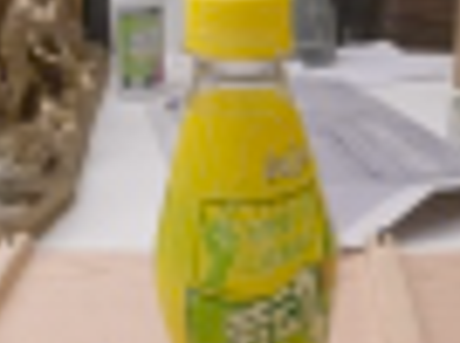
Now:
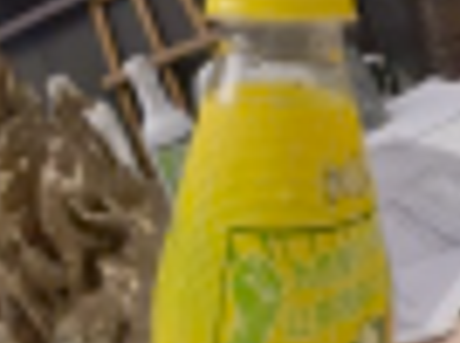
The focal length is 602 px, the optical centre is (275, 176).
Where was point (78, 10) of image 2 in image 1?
out of view
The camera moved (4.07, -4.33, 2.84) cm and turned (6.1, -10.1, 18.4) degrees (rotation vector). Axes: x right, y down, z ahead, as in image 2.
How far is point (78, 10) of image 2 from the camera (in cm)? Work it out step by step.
In image 1: out of view, so can't triangulate
Estimated depth ≈ 233.1 cm
